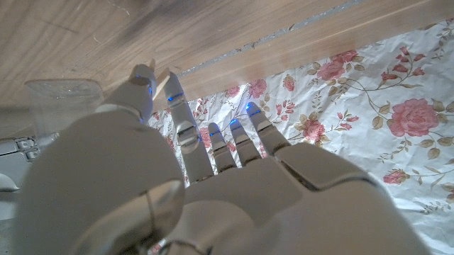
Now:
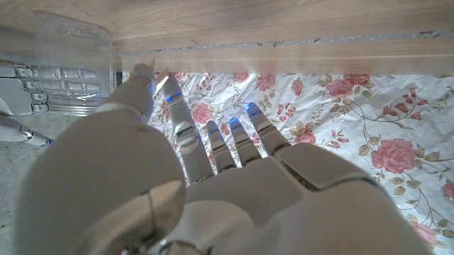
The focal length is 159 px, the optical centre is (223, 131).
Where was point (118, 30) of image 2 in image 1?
[105, 77]
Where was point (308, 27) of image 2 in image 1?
[278, 16]
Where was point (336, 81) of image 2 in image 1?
[325, 65]
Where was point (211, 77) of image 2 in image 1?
[204, 101]
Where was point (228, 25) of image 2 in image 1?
[202, 38]
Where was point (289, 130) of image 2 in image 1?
[294, 127]
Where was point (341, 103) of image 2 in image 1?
[337, 83]
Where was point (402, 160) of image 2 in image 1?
[423, 120]
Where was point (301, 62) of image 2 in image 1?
[285, 57]
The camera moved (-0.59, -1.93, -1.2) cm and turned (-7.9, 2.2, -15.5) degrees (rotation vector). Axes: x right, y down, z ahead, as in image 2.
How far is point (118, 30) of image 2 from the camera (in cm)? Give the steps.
In image 1: (105, 77)
Lens distortion: small, but non-square pixels can throw off triangulation
Depth: about 25.5 cm
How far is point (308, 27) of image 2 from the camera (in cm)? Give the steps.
In image 1: (278, 16)
Lens distortion: small, but non-square pixels can throw off triangulation
Depth: about 19.8 cm
